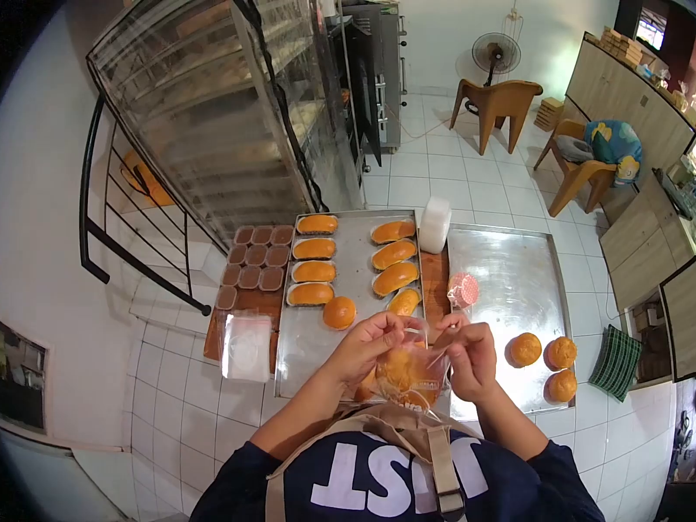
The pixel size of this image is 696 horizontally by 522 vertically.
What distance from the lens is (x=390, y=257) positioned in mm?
769

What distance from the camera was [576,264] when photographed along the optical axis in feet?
4.52

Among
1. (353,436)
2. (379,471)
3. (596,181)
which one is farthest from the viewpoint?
(596,181)

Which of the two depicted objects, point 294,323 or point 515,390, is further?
point 515,390

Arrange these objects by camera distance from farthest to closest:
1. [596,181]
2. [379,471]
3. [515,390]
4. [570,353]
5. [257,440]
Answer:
[596,181]
[515,390]
[570,353]
[257,440]
[379,471]

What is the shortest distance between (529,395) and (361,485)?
99.3 cm

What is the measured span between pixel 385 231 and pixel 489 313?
1.329 feet

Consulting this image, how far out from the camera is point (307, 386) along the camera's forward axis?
338mm

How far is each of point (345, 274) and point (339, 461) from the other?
603mm

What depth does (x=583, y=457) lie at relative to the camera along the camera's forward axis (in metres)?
0.72

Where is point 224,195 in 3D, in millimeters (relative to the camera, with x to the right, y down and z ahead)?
(-495, -261, 966)

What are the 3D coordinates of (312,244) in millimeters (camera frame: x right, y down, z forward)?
(-110, -50, 830)

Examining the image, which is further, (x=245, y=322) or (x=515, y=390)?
(x=515, y=390)

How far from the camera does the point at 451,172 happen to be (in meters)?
1.87

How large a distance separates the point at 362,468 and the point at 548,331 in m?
0.71

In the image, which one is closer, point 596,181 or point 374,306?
point 374,306

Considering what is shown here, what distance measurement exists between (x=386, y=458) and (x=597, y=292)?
6.351 feet

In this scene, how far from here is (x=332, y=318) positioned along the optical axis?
70.5 centimetres

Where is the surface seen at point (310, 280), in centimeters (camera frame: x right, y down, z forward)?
(-11.2, 5.8, 79.2)

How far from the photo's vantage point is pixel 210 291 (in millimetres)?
1363

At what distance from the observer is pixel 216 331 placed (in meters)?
0.76

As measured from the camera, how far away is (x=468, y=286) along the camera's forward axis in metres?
0.66

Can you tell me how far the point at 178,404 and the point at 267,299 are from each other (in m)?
1.32
